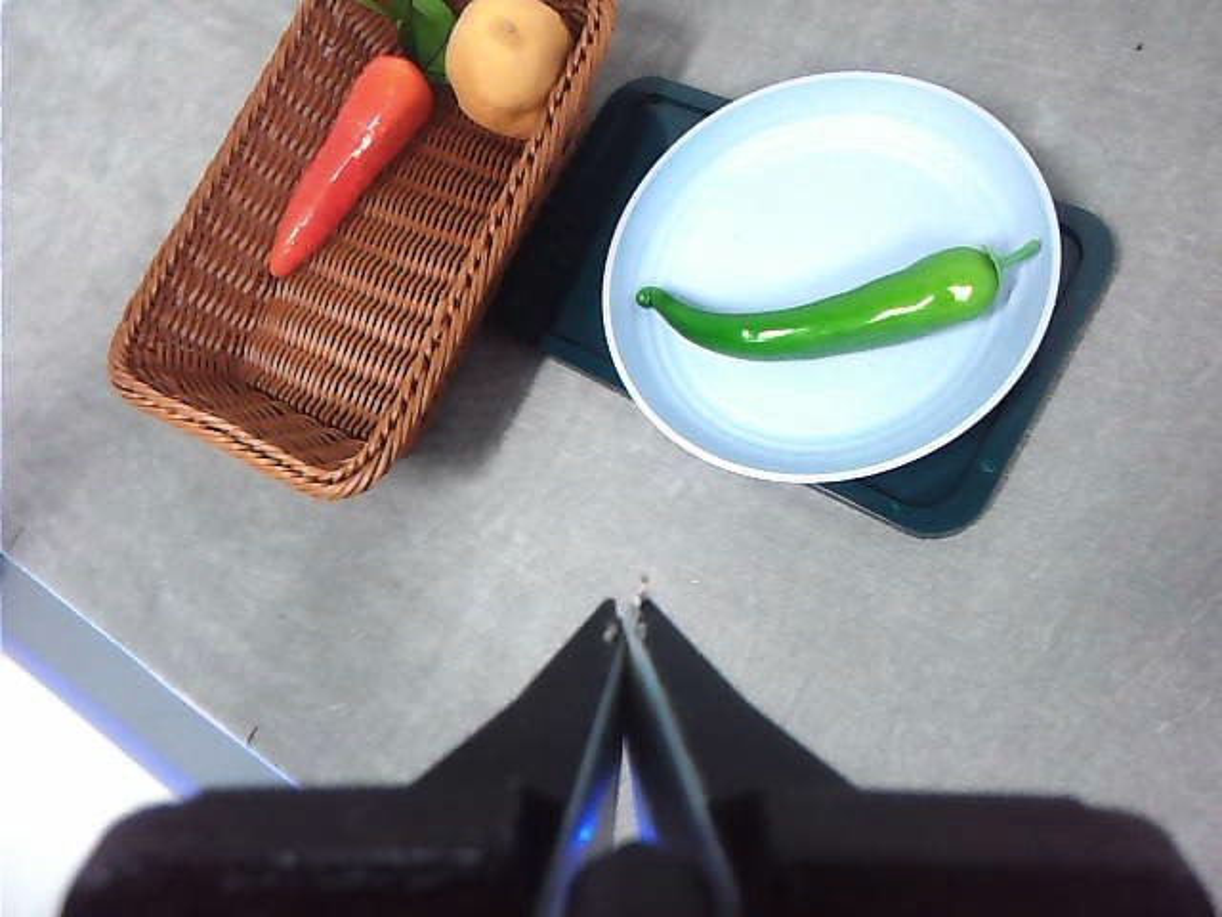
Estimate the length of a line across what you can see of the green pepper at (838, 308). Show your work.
Real size: about 13.8 cm
Edges: (675, 329), (997, 288)
Apparent size = sqrt((997 - 675)^2 + (329 - 288)^2) = 325 px
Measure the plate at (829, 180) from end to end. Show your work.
Real size: about 19.6 cm
Edges: (604, 277), (1056, 277)
Apparent size = 1056 - 604 = 452 px
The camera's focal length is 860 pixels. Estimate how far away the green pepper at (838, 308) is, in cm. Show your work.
Depth = focal length * real size / apparent size = 860 * 13.8 / 325 = 36.5 cm
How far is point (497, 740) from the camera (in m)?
0.09
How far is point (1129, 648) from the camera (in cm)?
33.4
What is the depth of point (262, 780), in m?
0.43
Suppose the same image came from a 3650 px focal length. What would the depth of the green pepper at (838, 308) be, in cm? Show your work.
Depth = focal length * real size / apparent size = 3650 * 13.8 / 325 = 155.0 cm
